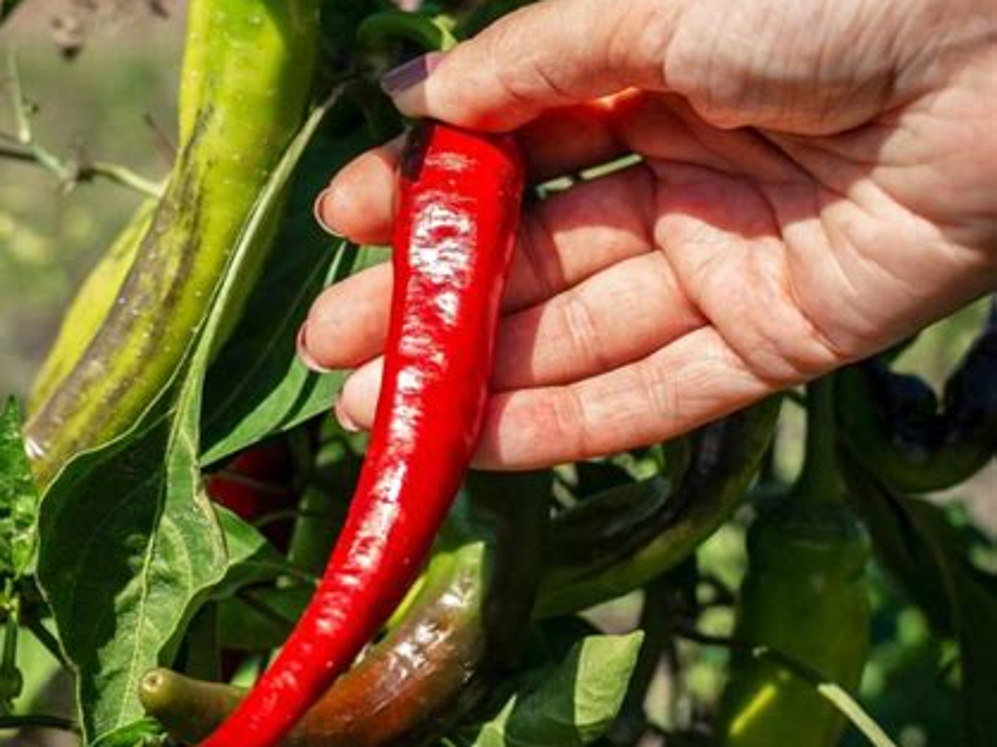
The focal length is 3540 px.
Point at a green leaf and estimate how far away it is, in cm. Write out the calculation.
Pixel: (144, 521)
Endpoints: (87, 736), (316, 110)
Span in the image = sqrt((316 - 87)^2 + (736 - 110)^2) = 667 px
Actual span: about 14.1 cm
Distance = focal length * actual span / span in the image = 3540 * 14.1 / 667 = 74.8 cm
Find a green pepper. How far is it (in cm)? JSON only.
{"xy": [201, 180], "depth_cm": 77.5}
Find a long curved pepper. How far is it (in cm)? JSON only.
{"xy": [404, 423], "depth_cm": 73.6}
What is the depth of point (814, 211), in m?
0.802
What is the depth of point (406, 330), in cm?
74.1
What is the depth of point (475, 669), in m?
0.803
